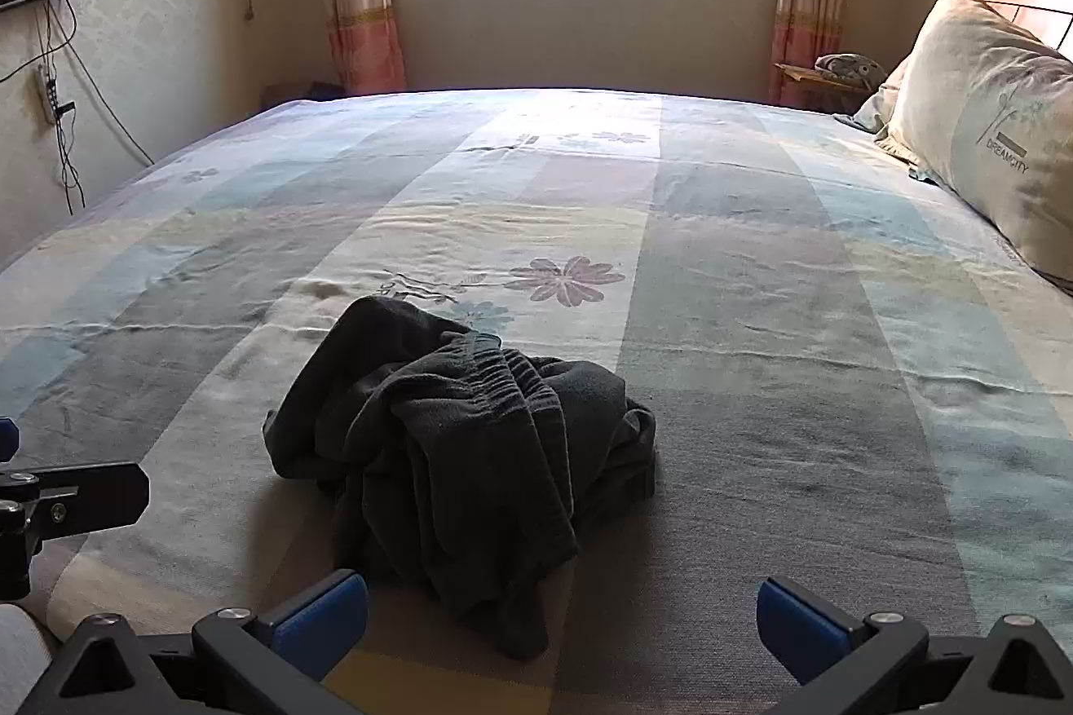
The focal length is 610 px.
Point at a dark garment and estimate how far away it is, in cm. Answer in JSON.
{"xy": [465, 456], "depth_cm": 24.5}
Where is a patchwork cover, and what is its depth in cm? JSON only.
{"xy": [891, 420], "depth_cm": 41.6}
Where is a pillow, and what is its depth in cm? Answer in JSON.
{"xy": [1000, 133], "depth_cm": 66.8}
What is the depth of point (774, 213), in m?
0.720
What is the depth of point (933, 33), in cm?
79.9
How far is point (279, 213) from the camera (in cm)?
76.1
